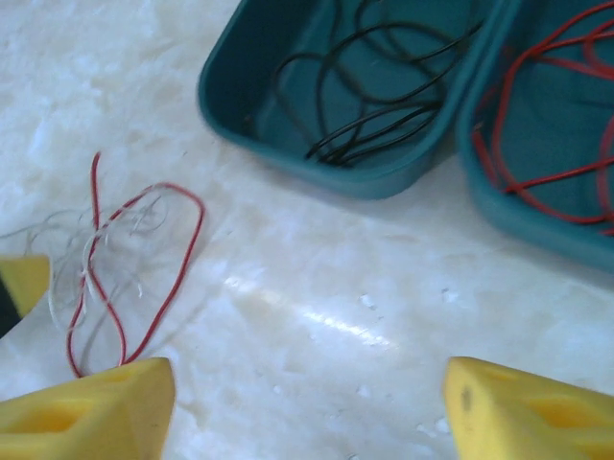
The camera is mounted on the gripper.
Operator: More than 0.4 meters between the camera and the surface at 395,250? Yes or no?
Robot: No
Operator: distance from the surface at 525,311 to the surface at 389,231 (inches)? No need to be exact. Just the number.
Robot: 4
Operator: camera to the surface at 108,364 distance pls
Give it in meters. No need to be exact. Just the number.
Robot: 0.28
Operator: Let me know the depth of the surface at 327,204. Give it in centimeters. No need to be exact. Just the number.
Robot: 27
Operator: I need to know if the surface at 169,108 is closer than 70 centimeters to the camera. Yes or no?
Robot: Yes
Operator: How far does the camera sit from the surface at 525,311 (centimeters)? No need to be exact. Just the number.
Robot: 21
